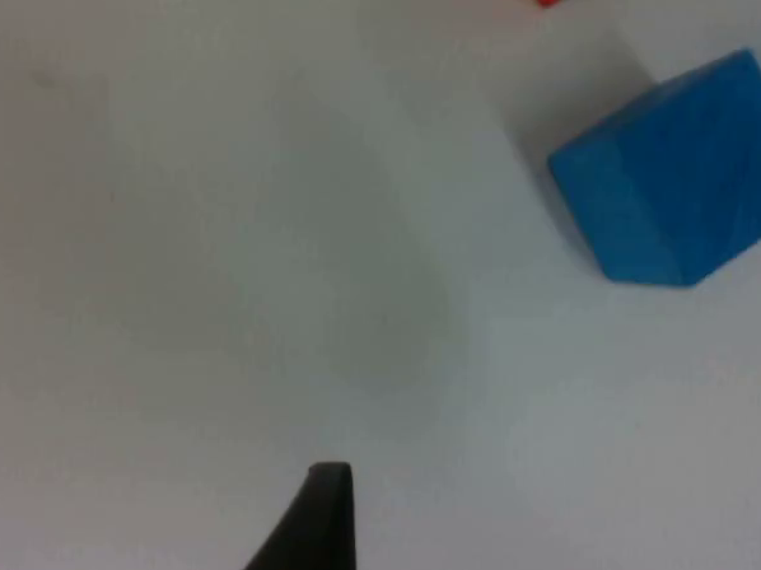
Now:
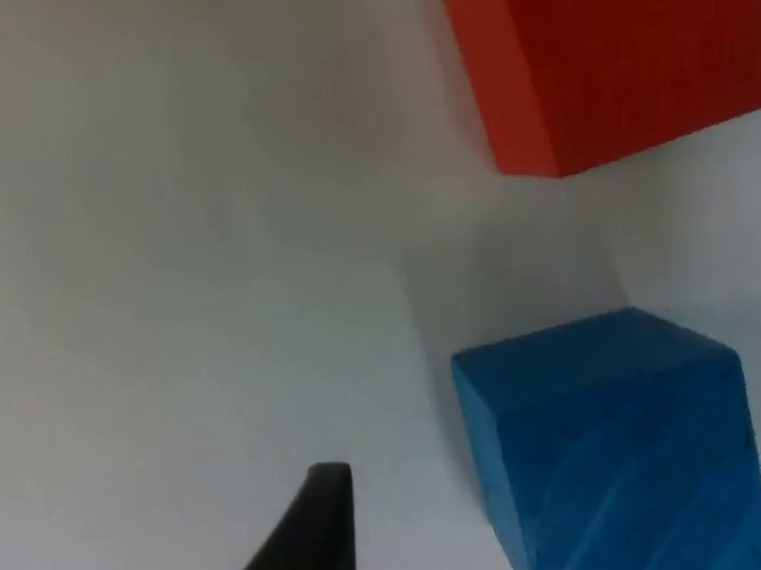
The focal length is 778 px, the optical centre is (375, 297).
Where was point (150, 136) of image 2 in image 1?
[308, 57]
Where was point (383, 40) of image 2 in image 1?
out of view
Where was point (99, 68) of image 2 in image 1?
[262, 18]
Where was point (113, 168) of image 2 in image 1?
[289, 86]
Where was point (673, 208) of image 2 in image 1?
[672, 11]
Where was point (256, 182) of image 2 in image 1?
[387, 70]
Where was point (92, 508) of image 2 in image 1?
[337, 337]
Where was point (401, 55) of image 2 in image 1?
out of view
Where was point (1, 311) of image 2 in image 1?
[239, 209]
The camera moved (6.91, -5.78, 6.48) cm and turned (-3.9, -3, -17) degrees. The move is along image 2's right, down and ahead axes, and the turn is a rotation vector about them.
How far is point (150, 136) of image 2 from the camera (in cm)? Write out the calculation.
Match in image 1: (308, 57)
Lens distortion: small
Corrected for the turn = (308, 57) rotated by (3.9, 3, 17) degrees = (430, -5)
Shift in x = 430 - 150 = 280 px
Pixels from centre = 430 - 375 = 55 px
Depth = (focal length * move right - pixels from centre * move ahead) / shift = (778 * 6.91 - 55 * 6.48) / 280 = (5375.98 - 356.4) / 280 = 5019.58 / 280 = 17.9 cm
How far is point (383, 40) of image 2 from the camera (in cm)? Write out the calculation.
Match in image 1: out of view, so can't triangulate
Depth by eye ≈ 18.1 cm
